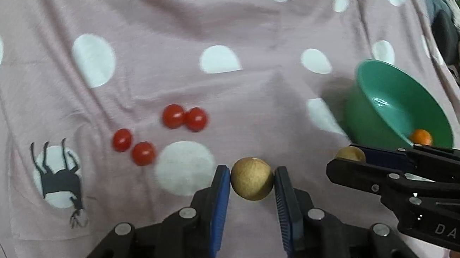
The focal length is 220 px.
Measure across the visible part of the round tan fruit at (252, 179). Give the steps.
True size ≈ 2.5 cm
Edges: (252, 157), (252, 200)
Size in the image = 200 - 157 = 43 px
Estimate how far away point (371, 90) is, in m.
0.358
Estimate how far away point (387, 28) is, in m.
0.443
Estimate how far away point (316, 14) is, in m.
0.421
